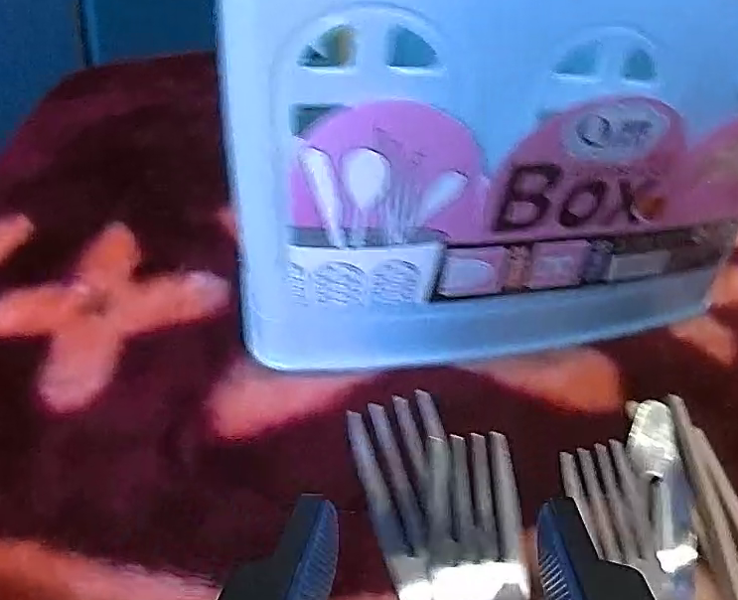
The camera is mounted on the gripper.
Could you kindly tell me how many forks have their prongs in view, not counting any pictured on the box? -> There are three forks with their prongs in view.
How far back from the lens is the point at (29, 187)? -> About 28 centimetres
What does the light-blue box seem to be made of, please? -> It seems to be made of plastic.
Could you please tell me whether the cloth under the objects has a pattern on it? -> Yes, the cloth has a pattern on it.
